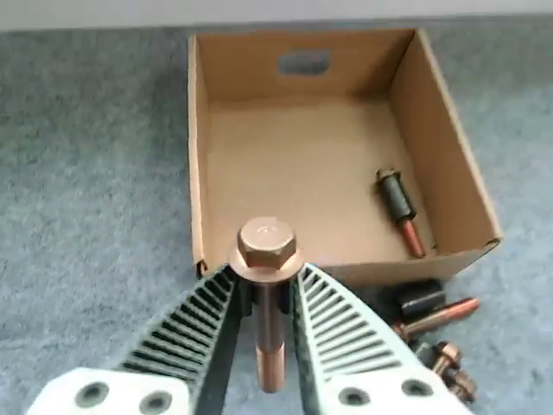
sensor-to-point at (343, 253) distance (millimeters) = 282
the cardboard box at (196, 156)/the copper bolt at (266, 245) closer to camera = copper bolt
distance to the point at (264, 75) minus distance to the point at (20, 389) (millimeters) = 99
the point at (286, 280) distance from lens (millimeters) = 107
depth of the point at (92, 303) (millimeters) = 253
